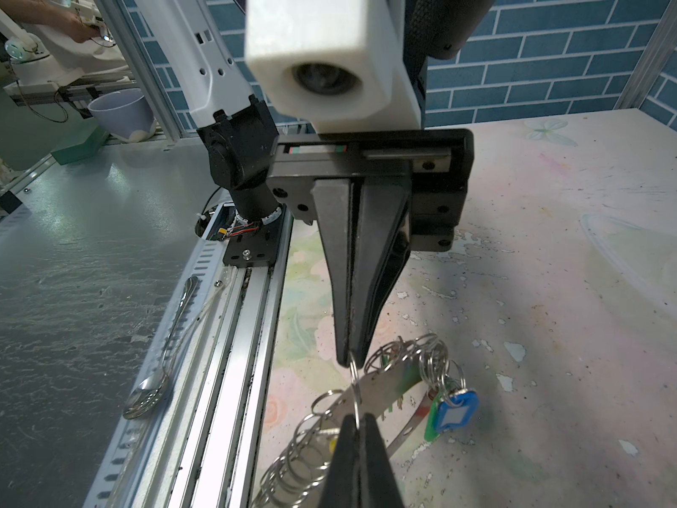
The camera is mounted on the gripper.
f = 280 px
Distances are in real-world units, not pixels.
As the crow flies, the point at (78, 293) to the point at (350, 207) is 43.8 centimetres.
From the camera's viewpoint, the closer of the point at (78, 293) and the point at (365, 313) is the point at (365, 313).
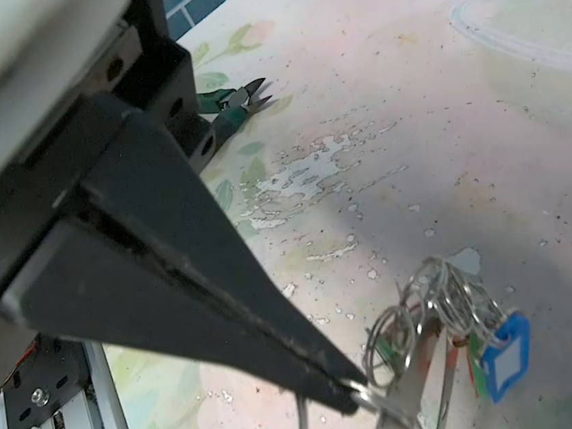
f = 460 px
As the crow flies, the point at (471, 37) to the point at (524, 72) is 6.4 centimetres.
From the camera's viewpoint, the closer of the point at (265, 345) and the point at (524, 72) is the point at (265, 345).
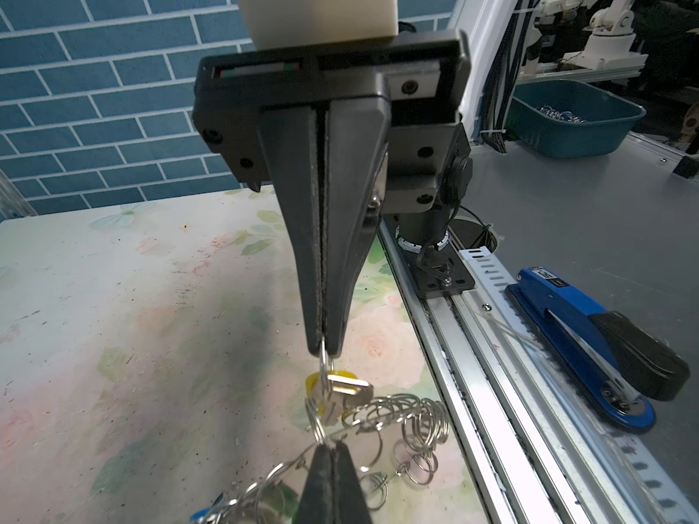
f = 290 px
As the crow flies, the rail located at (481, 367) to the point at (237, 109) is 30.0 centimetres.
From the camera's viewpoint, the closer of the point at (480, 492) and the rail located at (481, 367) is the point at (480, 492).
